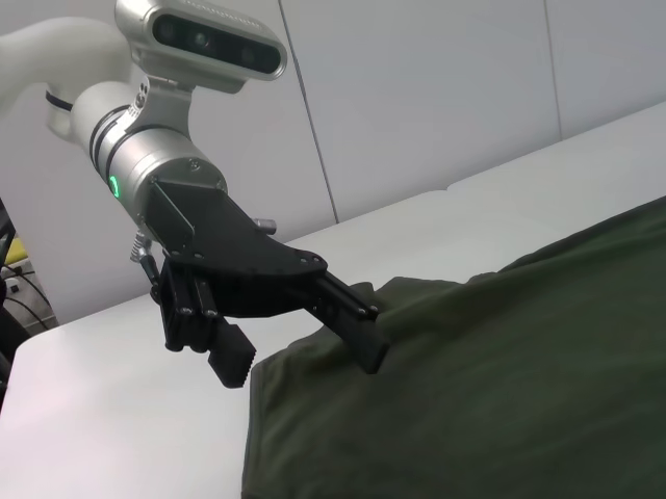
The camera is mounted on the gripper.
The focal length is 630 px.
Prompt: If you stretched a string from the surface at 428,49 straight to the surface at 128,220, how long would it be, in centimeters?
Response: 47.0 centimeters.

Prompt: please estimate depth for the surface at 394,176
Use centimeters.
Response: 92.9 centimeters.

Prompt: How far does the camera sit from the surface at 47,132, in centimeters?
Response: 76.2 centimeters.

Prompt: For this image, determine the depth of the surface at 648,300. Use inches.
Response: 19.9 inches.

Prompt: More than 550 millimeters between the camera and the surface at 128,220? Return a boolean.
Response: True

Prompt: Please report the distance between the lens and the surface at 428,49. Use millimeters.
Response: 883 millimeters.

